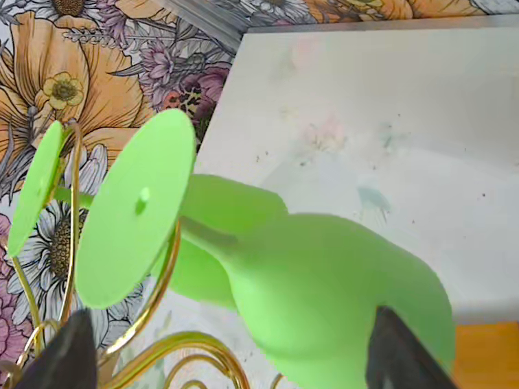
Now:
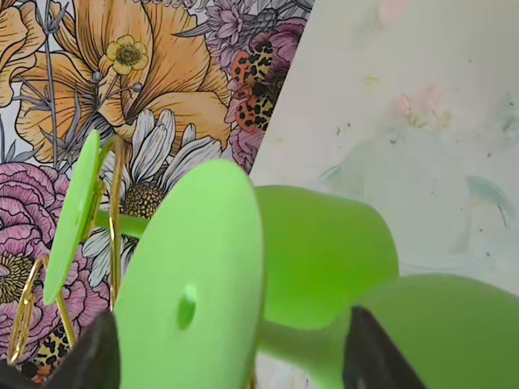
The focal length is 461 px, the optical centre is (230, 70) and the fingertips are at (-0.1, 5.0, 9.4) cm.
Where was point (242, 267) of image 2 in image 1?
[182, 176]
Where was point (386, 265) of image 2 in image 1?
[279, 211]
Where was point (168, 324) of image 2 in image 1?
[128, 212]
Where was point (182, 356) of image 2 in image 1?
[137, 228]
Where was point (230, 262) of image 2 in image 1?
[175, 173]
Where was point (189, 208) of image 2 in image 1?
[146, 144]
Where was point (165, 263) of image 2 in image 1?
[127, 178]
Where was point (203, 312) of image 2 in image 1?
[152, 204]
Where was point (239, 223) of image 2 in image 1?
[183, 149]
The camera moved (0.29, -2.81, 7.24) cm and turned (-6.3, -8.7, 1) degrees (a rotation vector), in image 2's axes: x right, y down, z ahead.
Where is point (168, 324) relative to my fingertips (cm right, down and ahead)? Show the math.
Same point in image 1: (128, 212)
Lens distortion: small
Without the rotation = (128, 212) rotated by (6.3, 8.7, -1) degrees = (203, 157)
Parallax in y = 157 − 324 = -167 px
Pixels from centre = 157 − 70 = 87 px
Depth = (focal length × move down − pixels from centre × move ahead) / parallax = (461 × (-2.81) − 87 × 7.24) / (-167) = (-1295.41 − 629.88) / (-167) = -1925.29 / (-167) = 11.5 cm
Right of the camera ≈ -1.5 cm
Down from the camera ≈ 5.9 cm
From the fingertips = (right, down, depth) − fingertips = (-1.5, 5.9, 11.5) − (-0.1, 5.0, 9.4) = (-1.4, 0.9, 2.1) cm
Would the fingertips close on that exact spot? no
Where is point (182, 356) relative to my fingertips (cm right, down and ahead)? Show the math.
Same point in image 1: (137, 228)
Lens distortion: small
Without the rotation = (137, 228) rotated by (6.3, 8.7, -1) degrees = (212, 172)
Parallax in y = 172 − 356 = -184 px
Pixels from centre = 172 − 70 = 102 px
Depth = (focal length × move down − pixels from centre × move ahead) / parallax = (461 × (-2.81) − 102 × 7.24) / (-184) = (-1295.41 − 738.48) / (-184) = -2033.89 / (-184) = 11.1 cm
Right of the camera ≈ -1.2 cm
Down from the camera ≈ 6.4 cm
From the fingertips = (right, down, depth) − fingertips = (-1.2, 6.4, 11.1) − (-0.1, 5.0, 9.4) = (-1.1, 1.4, 1.7) cm
Would the fingertips close on that exact spot? no
